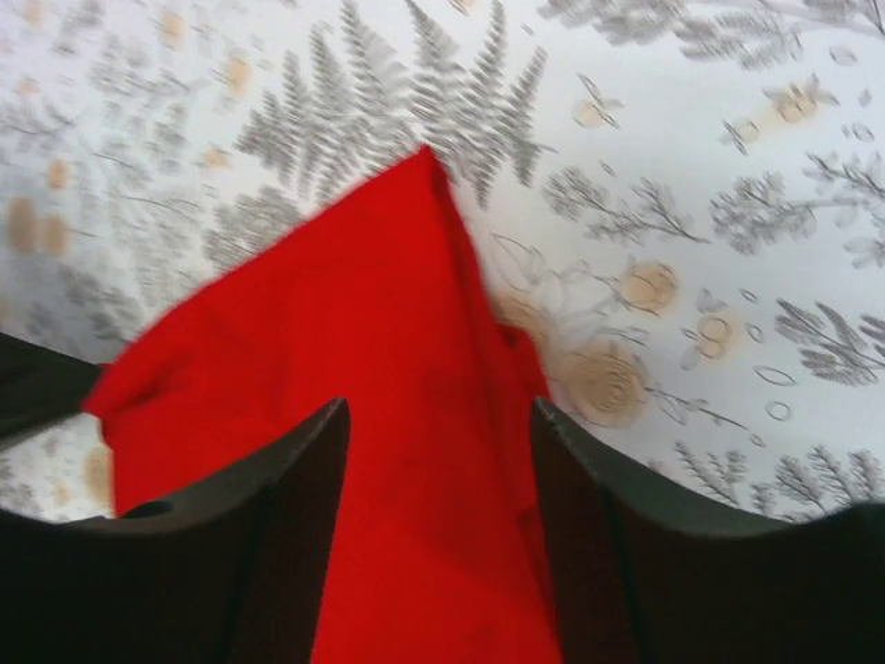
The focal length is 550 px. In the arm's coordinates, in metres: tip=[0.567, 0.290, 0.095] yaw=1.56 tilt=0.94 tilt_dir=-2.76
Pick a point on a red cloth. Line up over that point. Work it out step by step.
Red cloth: at (364, 310)
Going straight down, the gripper lands at: (516, 385)
Error right in the picture ≈ -0.067 m
Error up in the picture ≈ 0.029 m
Picture right, in the arm's axes = (cos(yaw), sin(yaw)) = (cos(1.56), sin(1.56)) = (0.011, 1.000)
Picture up, in the arm's axes = (-sin(yaw), cos(yaw)) = (-1.000, 0.011)
Move = error right × picture right + error up × picture up = -0.067 × (0.011, 1.000) + 0.029 × (-1.000, 0.011) = (-0.030, -0.067) m
New position = tip + move = (0.567, 0.290) + (-0.030, -0.067) = (0.537, 0.223) m
Distance to move = √((-0.030)² + (-0.067)²) = 0.073 m
Lined up before moving (within 0.02 m)? 0.073 ≥ 0.02, so no
